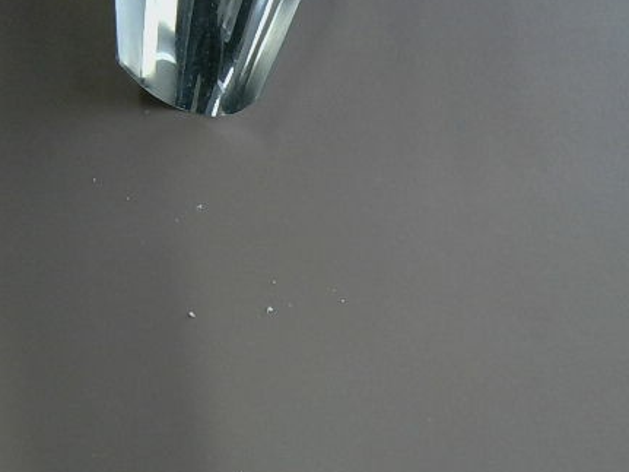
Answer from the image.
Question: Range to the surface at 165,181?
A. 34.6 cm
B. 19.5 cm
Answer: A

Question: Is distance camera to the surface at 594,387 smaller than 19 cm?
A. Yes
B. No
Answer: B

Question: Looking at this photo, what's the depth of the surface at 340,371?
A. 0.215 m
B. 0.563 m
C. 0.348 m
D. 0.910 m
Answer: C

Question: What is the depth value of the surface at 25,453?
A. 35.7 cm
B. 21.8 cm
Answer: A

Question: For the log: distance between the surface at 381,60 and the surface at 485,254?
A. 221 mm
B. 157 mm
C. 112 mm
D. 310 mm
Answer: C

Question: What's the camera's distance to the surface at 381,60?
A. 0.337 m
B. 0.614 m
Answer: A

